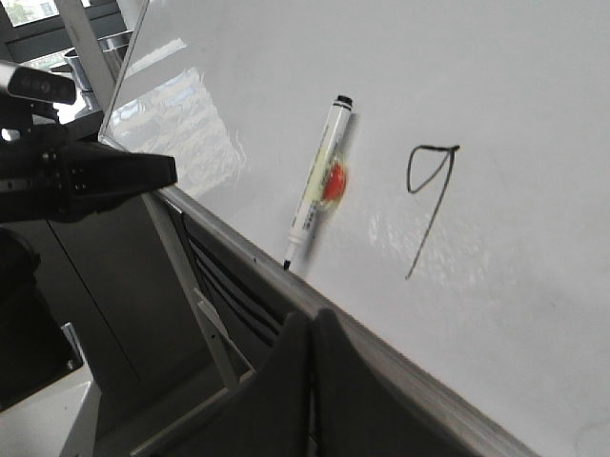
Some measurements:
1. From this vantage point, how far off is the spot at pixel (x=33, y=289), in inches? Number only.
18.2
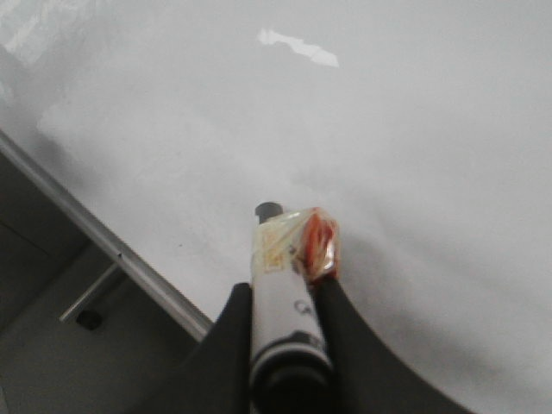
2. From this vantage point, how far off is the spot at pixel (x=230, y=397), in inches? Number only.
2.5
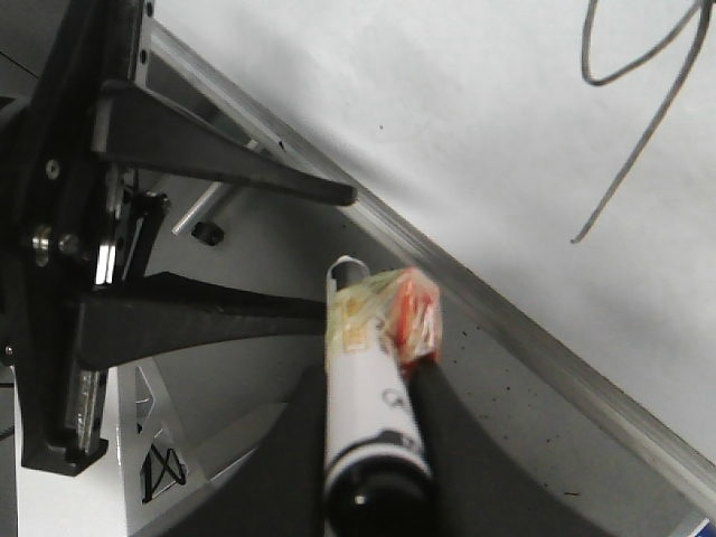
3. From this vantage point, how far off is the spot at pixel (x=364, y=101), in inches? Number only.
9.6
